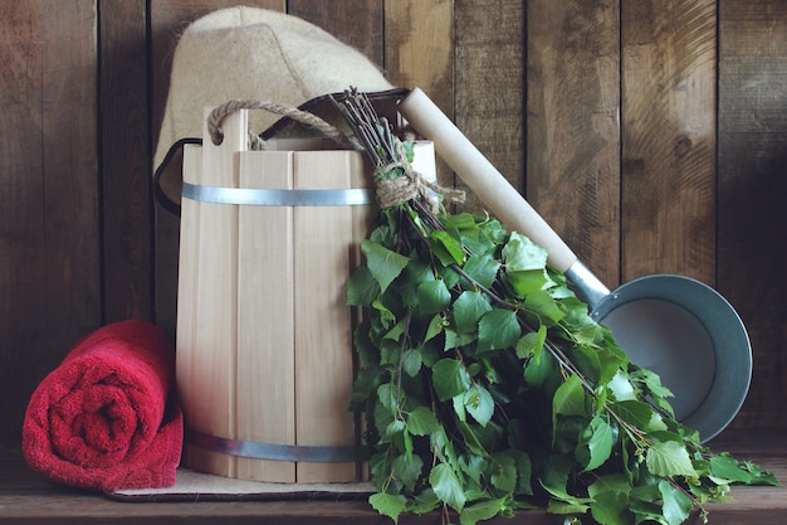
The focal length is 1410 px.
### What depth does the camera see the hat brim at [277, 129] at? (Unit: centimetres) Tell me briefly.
Close to 129.6 centimeters.

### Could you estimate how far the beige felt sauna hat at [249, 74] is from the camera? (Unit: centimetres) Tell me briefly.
That's 134.0 centimeters.

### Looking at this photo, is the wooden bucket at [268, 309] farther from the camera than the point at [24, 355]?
No.

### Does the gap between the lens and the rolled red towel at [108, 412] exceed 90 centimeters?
Yes.

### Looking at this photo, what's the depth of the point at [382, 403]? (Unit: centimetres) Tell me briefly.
That's 116.6 centimeters.

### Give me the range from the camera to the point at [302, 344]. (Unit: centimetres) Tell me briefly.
Close to 119.7 centimeters.

